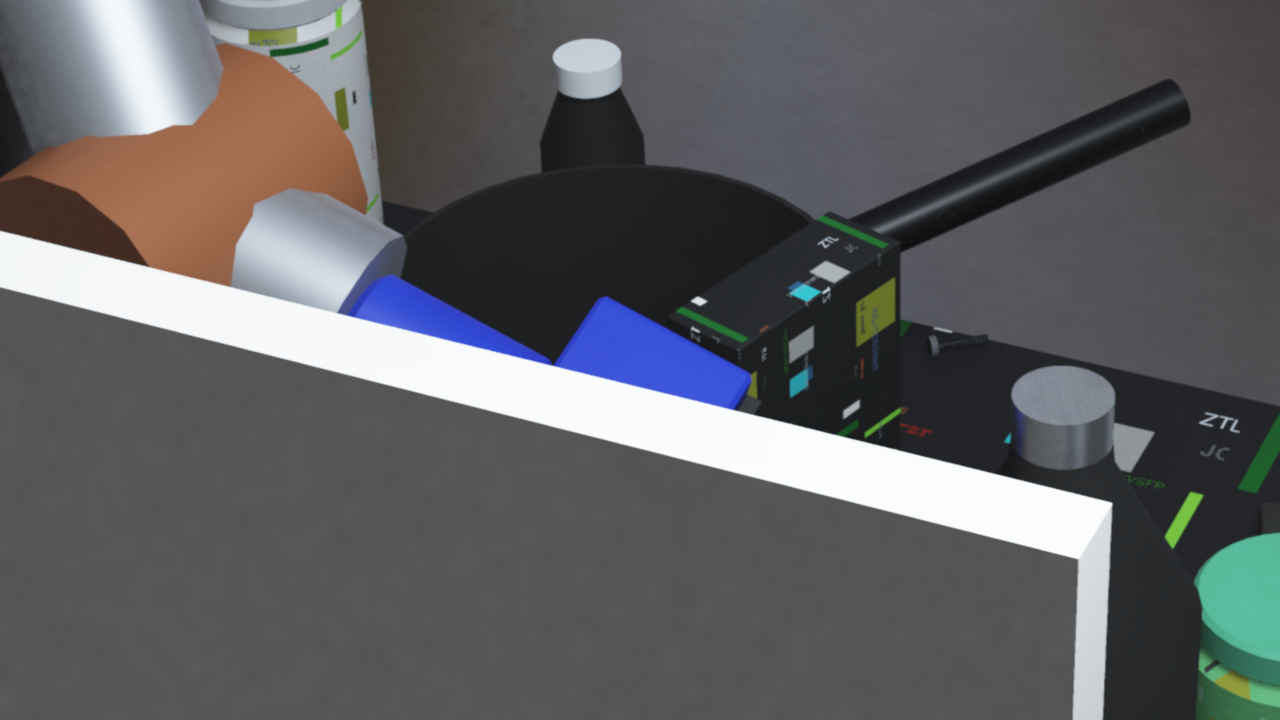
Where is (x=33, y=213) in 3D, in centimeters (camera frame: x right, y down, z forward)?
(-19.3, -4.7, 109.6)

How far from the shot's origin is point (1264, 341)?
312.2cm

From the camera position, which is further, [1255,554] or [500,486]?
[1255,554]

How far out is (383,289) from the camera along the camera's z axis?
1116 millimetres

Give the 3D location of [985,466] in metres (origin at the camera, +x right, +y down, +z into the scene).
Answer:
(0.150, 0.046, 1.499)

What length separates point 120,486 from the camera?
0.82 m

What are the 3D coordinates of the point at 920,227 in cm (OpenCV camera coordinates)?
(11.8, -5.6, 144.9)

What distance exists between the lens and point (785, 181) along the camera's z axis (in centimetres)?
338.2

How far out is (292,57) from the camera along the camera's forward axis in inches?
61.79

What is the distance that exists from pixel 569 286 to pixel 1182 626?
54.4 centimetres

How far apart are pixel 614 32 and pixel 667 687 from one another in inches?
114.19

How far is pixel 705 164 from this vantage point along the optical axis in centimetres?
341.4

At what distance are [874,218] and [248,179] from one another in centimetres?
40.5

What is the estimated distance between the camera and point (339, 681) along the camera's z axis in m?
0.82

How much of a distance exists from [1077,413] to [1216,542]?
1.537ft

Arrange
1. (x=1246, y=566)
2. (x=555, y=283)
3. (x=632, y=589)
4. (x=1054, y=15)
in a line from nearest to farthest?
(x=632, y=589)
(x=1246, y=566)
(x=555, y=283)
(x=1054, y=15)

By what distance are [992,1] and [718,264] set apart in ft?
7.23

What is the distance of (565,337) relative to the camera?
1.54m

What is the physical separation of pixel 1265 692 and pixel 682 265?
0.39 meters

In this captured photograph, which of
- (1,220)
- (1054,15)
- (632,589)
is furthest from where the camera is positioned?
(1054,15)

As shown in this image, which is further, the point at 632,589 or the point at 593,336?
the point at 593,336

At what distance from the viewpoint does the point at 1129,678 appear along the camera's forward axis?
1.02 metres
